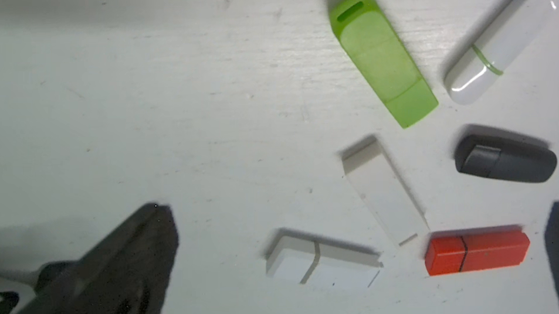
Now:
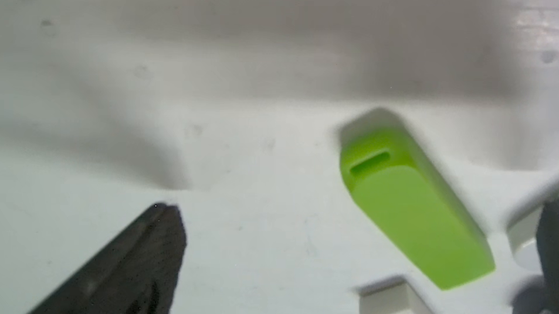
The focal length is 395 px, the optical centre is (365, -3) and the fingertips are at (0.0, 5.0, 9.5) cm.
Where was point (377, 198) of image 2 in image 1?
[356, 43]
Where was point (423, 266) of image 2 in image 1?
[389, 106]
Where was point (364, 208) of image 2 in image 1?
[347, 53]
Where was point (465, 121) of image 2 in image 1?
out of view
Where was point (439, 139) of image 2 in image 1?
[393, 1]
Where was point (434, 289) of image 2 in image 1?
[397, 136]
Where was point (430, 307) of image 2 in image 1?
[396, 167]
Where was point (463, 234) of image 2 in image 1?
[414, 72]
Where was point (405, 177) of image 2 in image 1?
[374, 22]
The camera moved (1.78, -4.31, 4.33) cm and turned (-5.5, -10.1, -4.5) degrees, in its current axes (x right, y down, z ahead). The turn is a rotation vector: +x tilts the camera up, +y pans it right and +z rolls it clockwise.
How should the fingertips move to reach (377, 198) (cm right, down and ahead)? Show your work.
In image 1: (356, 43)
Lens distortion: small
Without the rotation = (356, 43) rotated by (5.5, 10.1, 4.5) degrees = (424, 7)
Disparity in y = 7 - 198 = -191 px
Pixels from centre = 7 - (-3) = 10 px
Depth = (focal length * move down - pixels from centre * move ahead) / disparity = (395 * (-4.31) - 10 * 4.33) / (-191) = (-1702.45 - 43.3) / (-191) = -1745.75 / (-191) = 9.1 cm
Right of the camera: about 0.3 cm
Down from the camera: about 4.4 cm
Offset = (right, down, depth) - fingertips = (0.3, 4.4, 9.1) - (0.0, 5.0, 9.5) = (0.3, -0.6, -0.4) cm
Would the fingertips close on that exact spot? yes
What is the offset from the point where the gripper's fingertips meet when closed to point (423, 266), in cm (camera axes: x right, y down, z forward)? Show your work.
In image 1: (389, 106)
Lens distortion: small
Without the rotation = (389, 106) rotated by (5.5, 10.1, 4.5) degrees = (452, 73)
Disparity in y = 73 - 266 = -193 px
Pixels from centre = 73 - (-3) = 76 px
Depth = (focal length * move down - pixels from centre * move ahead) / disparity = (395 * (-4.31) - 76 * 4.33) / (-193) = (-1702.45 - 329.08) / (-193) = -2031.53 / (-193) = 10.5 cm
Right of the camera: about 1.5 cm
Down from the camera: about 6.7 cm
Offset = (right, down, depth) - fingertips = (1.5, 6.7, 10.5) - (0.0, 5.0, 9.5) = (1.5, 1.7, 1.0) cm
Would the fingertips close on that exact spot? no
